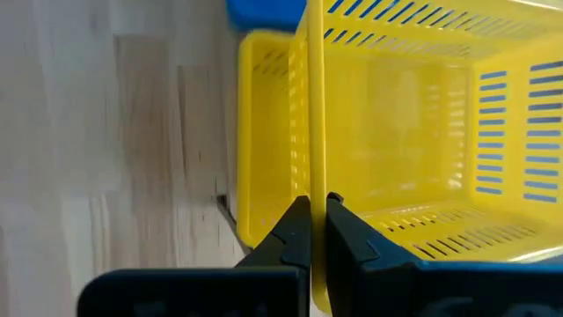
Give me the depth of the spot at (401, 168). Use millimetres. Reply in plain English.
The spot at (401, 168) is at a depth of 233 mm.
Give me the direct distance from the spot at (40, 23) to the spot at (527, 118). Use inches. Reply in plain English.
The real-world distance between the spot at (40, 23) and the spot at (527, 118) is approximately 14.1 in.
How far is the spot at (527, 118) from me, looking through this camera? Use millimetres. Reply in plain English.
In camera coordinates, the spot at (527, 118) has a depth of 217 mm.
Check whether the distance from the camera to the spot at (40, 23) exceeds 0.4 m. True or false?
false
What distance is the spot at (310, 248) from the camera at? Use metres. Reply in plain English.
From where the picture was taken, the spot at (310, 248) is about 0.068 m away.
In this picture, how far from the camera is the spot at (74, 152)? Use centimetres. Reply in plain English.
Measured from the camera, the spot at (74, 152) is 21.0 cm away.
